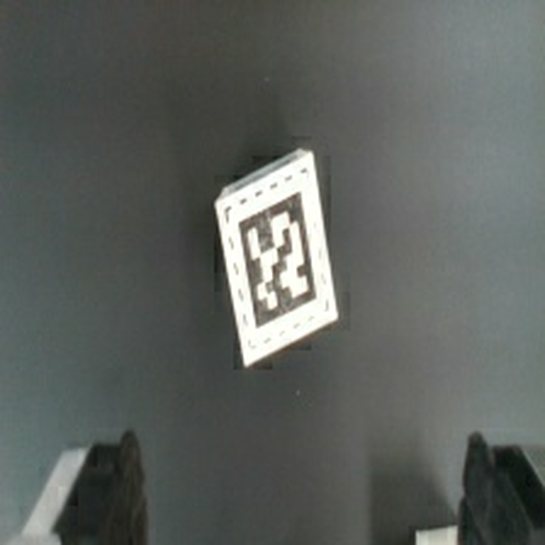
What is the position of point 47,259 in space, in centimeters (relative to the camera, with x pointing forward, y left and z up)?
(14.3, 8.5, 0.2)

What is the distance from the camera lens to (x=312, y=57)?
14.1cm

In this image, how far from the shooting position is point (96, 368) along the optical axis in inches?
5.85

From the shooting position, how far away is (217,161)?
14.3 centimetres

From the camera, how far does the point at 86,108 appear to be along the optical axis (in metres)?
0.138

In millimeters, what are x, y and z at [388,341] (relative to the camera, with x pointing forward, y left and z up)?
(154, -45, -17)

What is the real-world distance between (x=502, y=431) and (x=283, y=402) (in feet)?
0.301

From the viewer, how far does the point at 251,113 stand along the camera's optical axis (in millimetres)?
142

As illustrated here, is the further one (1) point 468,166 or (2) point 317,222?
(1) point 468,166

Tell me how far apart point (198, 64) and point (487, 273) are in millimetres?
121

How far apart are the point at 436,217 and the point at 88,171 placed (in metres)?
0.131

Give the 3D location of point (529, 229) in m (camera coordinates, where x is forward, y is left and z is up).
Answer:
(0.152, -0.100, 0.008)

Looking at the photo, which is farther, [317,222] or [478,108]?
[478,108]

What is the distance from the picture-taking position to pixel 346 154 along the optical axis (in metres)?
0.146

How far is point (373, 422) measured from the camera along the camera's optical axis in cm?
15.7

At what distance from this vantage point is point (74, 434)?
151 mm

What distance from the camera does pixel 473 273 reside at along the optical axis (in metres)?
0.153

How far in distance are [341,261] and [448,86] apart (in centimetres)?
5.4

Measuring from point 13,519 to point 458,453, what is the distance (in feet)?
0.596

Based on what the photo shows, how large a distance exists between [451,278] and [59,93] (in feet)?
0.499

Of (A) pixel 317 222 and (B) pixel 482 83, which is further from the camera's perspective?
(B) pixel 482 83
